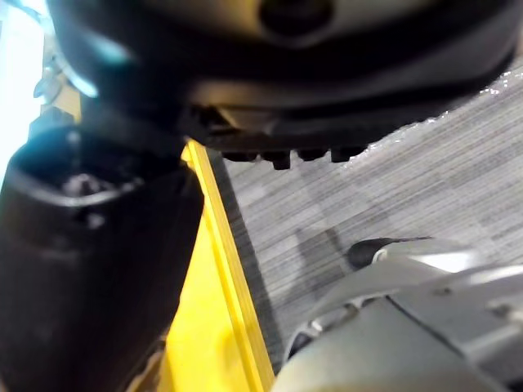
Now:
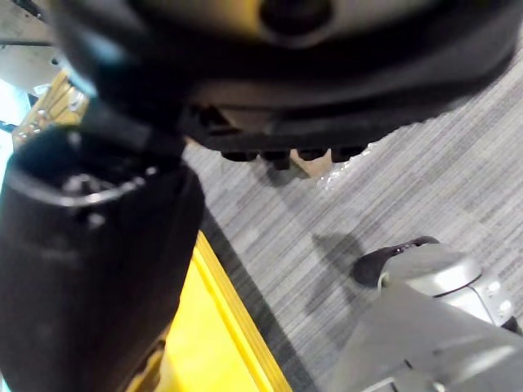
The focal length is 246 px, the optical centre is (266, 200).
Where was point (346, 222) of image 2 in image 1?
[355, 204]
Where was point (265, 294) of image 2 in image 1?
[258, 250]
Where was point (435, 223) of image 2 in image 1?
[445, 227]
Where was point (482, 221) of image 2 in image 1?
[493, 238]
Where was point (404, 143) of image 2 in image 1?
[439, 140]
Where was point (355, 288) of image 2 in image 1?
[346, 268]
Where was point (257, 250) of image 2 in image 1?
[259, 207]
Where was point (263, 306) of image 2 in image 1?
[253, 261]
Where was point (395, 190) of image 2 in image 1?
[416, 185]
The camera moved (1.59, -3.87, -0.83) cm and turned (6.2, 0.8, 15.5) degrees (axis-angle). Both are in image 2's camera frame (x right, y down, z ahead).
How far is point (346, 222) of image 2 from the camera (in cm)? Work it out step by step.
In image 1: (355, 204)
Lens distortion: small
Without the rotation = (355, 204) rotated by (-6.2, -0.8, -15.5) degrees = (353, 207)
Shift in y = 207 − 222 = -15 px
Pixels from centre = 207 − 200 = 7 px
Depth = (focal length × move down − pixels from centre × move ahead) / shift = (246 × (-3.87) − 7 × (-0.83)) / (-15) = (-952.02 − (-5.81)) / (-15) = -946.21 / (-15) = 63.1 cm
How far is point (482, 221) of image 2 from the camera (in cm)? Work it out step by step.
In image 1: (493, 238)
Lens distortion: small
Without the rotation = (493, 238) rotated by (-6.2, -0.8, -15.5) degrees = (494, 203)
Shift in y = 203 − 221 = -18 px
Pixels from centre = 203 − 200 = 3 px
Depth = (focal length × move down − pixels from centre × move ahead) / shift = (246 × (-3.87) − 3 × (-0.83)) / (-18) = (-952.02 − (-2.49)) / (-18) = -949.53 / (-18) = 52.8 cm
